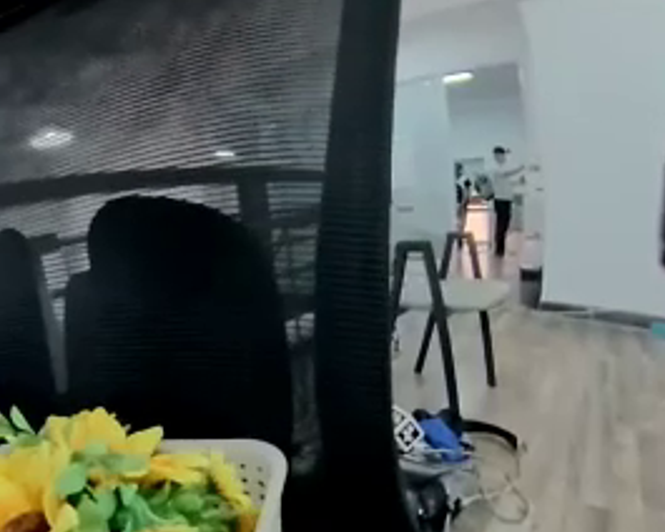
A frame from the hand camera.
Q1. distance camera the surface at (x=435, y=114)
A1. It's about 496 centimeters away.

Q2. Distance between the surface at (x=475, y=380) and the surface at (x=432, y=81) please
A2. Approximately 436 centimeters.

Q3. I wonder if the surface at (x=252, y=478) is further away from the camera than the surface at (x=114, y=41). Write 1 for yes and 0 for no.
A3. 0

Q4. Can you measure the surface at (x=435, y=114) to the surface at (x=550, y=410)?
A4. Best guess: 433 centimeters.

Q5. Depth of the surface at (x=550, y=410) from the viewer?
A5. Depth: 136 centimeters.

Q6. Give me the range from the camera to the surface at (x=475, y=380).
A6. Depth: 165 centimeters.

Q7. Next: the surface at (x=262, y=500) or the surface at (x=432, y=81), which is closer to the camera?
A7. The surface at (x=262, y=500), it seems.

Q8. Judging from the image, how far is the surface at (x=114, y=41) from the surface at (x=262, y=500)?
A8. 34 centimeters

